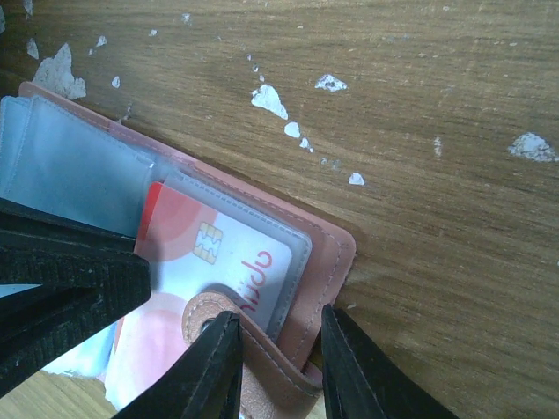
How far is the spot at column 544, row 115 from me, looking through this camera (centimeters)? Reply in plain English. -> Approximately 7.1 cm.
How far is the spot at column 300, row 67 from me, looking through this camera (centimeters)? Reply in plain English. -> Approximately 9.6 cm.
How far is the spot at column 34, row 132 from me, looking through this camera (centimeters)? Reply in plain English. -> Approximately 13.4 cm.
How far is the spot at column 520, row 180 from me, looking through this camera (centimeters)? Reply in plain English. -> Approximately 7.4 cm.
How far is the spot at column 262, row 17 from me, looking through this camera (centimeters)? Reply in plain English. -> Approximately 10.0 cm.
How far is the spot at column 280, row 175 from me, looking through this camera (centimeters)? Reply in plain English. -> Approximately 10.1 cm.
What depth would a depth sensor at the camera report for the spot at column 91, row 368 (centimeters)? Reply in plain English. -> About 13.5 cm from the camera.
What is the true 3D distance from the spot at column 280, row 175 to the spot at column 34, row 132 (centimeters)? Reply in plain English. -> My estimate is 10.4 cm.
